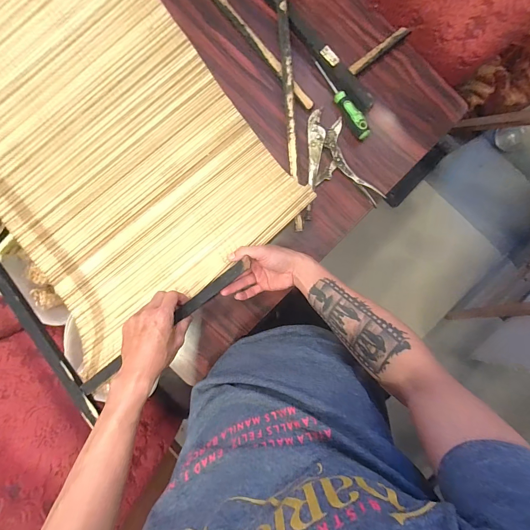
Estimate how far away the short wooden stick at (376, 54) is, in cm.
57.6
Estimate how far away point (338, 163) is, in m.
0.582
